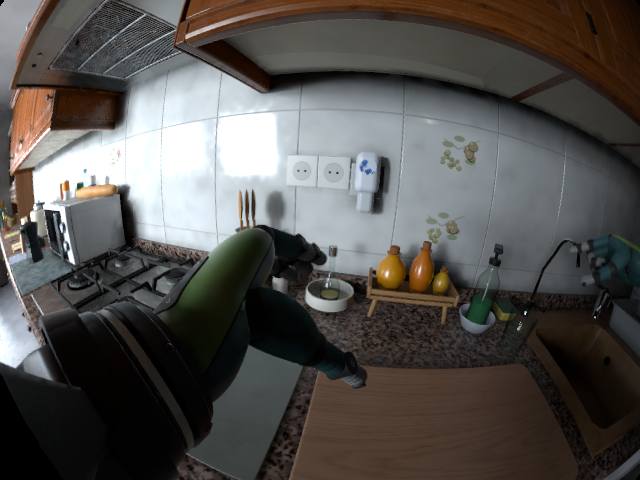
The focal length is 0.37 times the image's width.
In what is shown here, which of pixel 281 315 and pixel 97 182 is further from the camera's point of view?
pixel 97 182

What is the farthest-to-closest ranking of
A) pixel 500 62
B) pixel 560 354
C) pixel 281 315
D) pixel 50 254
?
pixel 50 254 → pixel 560 354 → pixel 500 62 → pixel 281 315

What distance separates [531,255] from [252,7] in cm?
87.8

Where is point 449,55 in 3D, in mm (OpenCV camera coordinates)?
(259, -369, 327)

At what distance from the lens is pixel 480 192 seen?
52.0 cm

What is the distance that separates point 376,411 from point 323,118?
63.2 cm

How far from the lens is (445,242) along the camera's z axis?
57.9 cm

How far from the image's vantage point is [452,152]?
0.511m

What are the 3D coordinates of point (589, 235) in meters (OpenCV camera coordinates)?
(0.918, -0.015, 0.435)

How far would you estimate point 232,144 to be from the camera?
63.2 cm

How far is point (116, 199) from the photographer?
0.761m

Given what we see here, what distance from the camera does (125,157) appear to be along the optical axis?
0.748 meters

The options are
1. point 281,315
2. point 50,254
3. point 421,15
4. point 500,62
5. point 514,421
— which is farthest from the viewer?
point 50,254

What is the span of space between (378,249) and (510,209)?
1.316 ft

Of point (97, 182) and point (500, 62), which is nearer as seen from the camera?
point (500, 62)

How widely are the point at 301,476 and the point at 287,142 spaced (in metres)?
0.681

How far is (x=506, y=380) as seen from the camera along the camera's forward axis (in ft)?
0.952

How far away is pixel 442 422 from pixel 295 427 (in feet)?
0.698

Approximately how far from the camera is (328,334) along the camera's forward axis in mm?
479

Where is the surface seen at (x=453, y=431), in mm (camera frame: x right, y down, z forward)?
(189, 271, 223)

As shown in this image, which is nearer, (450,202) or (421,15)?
(421,15)

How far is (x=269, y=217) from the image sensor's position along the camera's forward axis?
67.0 centimetres

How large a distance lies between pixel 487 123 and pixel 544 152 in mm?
212
